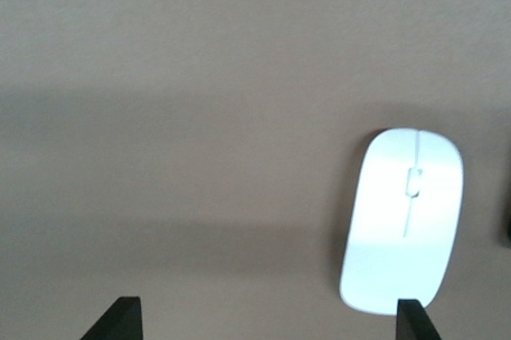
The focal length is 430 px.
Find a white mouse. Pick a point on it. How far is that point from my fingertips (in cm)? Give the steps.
Where the fingertips would meet: pixel (269, 323), depth ≈ 16.4 cm
White mouse: pixel (408, 198), depth ≈ 22.6 cm
Ahead = object depth - fingertip depth = 22.6 - 16.4 = 6.2 cm
Right of the fingertips ≈ 6.9 cm
Down from the fingertips ≈ -4.2 cm
Straight-line distance = √(ahead² + right² + down²) = √(6.2² + 6.9² + (-4.2)²) = 10.2 cm
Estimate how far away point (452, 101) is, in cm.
24.1
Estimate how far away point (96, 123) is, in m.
0.242
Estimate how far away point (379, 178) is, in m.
0.227
